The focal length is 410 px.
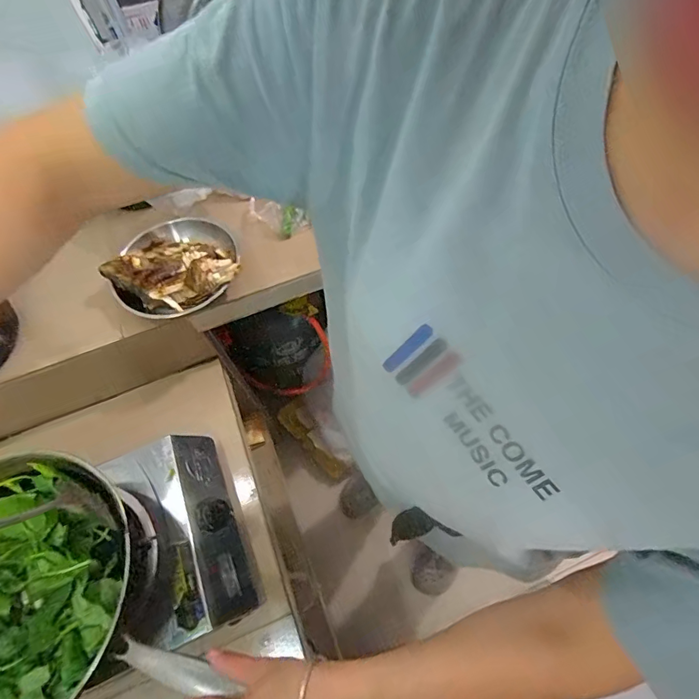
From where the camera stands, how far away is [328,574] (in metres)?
1.173

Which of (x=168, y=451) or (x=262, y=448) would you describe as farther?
(x=262, y=448)

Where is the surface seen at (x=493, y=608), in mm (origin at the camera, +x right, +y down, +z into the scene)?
(126, 227, 363)

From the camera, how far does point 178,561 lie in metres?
0.585

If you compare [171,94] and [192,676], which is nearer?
[171,94]

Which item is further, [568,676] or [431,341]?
[568,676]

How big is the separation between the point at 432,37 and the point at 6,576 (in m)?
0.700

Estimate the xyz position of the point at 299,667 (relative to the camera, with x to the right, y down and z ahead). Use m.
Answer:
(-0.045, 0.284, 0.370)

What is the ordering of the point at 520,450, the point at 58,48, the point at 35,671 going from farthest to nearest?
the point at 58,48
the point at 35,671
the point at 520,450

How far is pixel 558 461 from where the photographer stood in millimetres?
206

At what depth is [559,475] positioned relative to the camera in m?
0.207

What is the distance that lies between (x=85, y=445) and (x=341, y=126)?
2.551 feet

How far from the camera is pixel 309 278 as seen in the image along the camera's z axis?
753mm

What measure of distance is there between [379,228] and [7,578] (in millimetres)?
623

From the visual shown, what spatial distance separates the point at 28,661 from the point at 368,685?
40.6cm

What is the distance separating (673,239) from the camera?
152 millimetres

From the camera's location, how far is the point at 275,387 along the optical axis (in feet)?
3.660

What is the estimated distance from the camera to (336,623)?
3.660 ft

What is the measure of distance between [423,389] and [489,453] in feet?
0.165

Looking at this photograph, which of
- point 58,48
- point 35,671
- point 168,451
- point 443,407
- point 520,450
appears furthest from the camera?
point 58,48

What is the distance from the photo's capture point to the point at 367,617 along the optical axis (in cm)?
114.0

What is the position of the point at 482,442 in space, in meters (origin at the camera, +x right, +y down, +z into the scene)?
(0.074, 0.052, 0.231)

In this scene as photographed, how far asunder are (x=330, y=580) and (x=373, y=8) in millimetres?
1278
